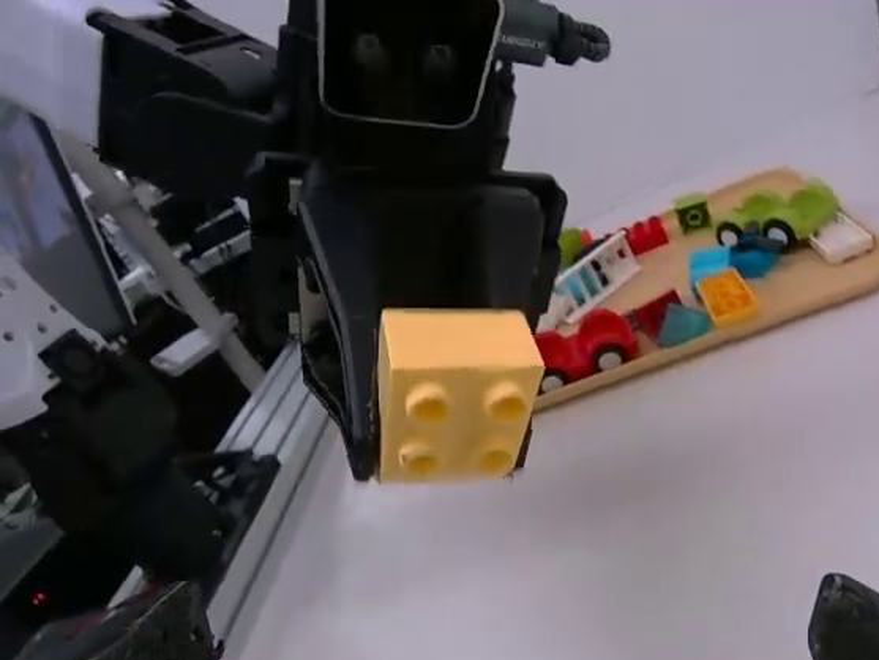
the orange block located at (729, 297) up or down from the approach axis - Down
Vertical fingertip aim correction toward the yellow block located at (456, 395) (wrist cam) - Up
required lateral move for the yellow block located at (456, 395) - Left
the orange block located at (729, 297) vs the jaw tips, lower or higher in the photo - Higher
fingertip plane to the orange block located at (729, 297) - 362 millimetres
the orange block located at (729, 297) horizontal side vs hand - Right
